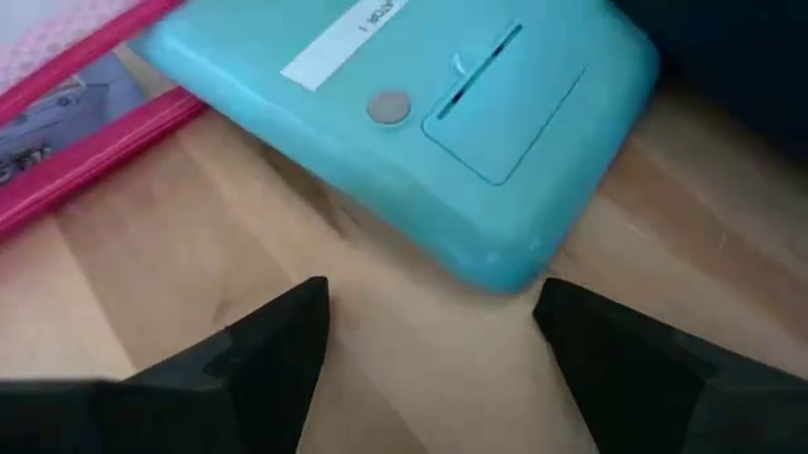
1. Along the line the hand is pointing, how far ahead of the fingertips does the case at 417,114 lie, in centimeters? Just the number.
1.4
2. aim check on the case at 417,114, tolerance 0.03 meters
No.
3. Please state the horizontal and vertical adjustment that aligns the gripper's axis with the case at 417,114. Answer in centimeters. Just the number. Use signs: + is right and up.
-0.6, 4.5
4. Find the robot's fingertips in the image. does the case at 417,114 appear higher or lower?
Higher.
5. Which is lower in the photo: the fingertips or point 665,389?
Point 665,389.
